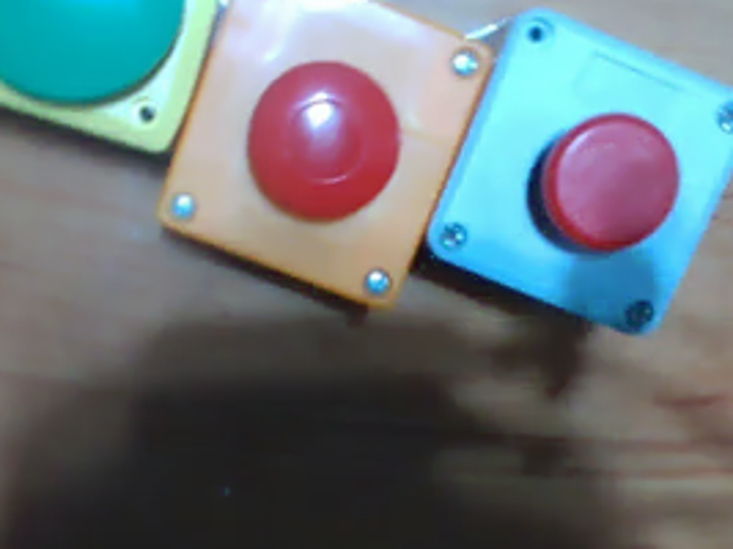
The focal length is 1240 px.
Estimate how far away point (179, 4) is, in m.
0.314
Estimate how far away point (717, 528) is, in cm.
44.2
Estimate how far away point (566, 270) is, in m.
0.347
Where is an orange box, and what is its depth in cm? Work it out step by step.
Pixel: (341, 86)
Opposite edges: (270, 268), (373, 2)
Size in the image = √((373 − 270)² + (268 − 2)²) = 285 px
Actual size ≈ 7.7 cm
Distance = focal length × actual size ÷ size in the image = 1240 × 7.7 ÷ 285 = 33.5 cm
